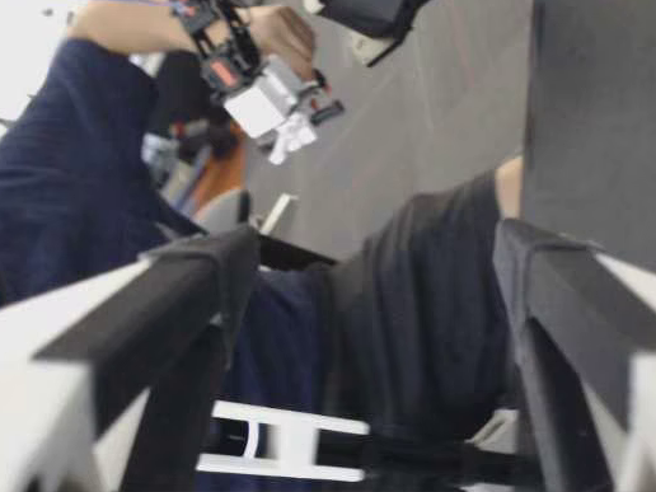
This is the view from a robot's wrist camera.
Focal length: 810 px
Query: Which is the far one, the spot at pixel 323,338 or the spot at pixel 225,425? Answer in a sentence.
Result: Of the spot at pixel 323,338 and the spot at pixel 225,425, the one with the larger depth is the spot at pixel 323,338.
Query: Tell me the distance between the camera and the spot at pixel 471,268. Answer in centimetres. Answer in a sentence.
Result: The spot at pixel 471,268 has a depth from the camera of 64.8 cm.
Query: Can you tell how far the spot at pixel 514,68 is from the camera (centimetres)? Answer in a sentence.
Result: From the lens, the spot at pixel 514,68 is about 177.8 cm away.
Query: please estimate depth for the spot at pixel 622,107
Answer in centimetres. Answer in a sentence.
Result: The camera is separated from the spot at pixel 622,107 by 49.1 cm.
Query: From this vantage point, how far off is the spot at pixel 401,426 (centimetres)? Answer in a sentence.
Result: The spot at pixel 401,426 sits 69.7 cm from the camera.
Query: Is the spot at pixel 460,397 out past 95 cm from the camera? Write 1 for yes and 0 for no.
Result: 0
